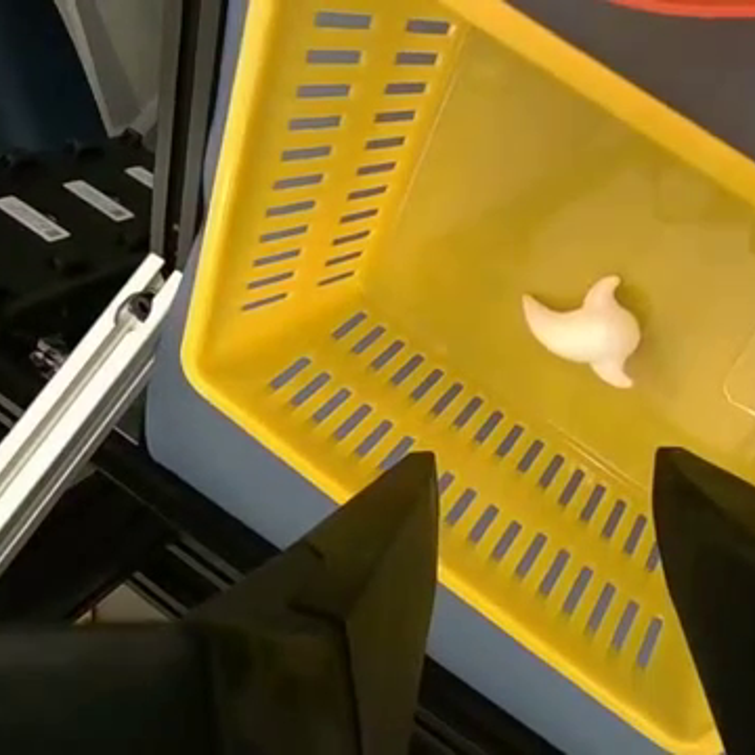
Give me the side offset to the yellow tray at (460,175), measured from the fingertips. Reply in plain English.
For the yellow tray at (460,175): 15 mm to the left.

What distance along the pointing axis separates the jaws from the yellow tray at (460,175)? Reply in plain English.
About 83 mm.

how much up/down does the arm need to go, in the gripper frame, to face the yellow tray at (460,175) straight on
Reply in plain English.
Offset is 43 mm up.

